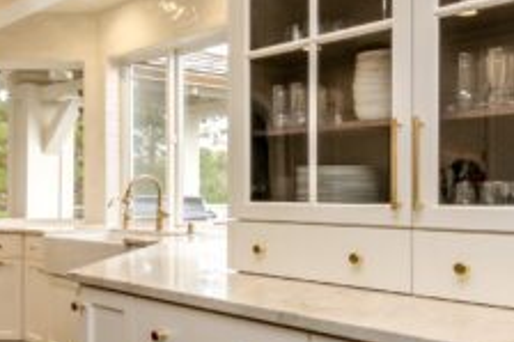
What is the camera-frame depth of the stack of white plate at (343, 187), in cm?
183.7
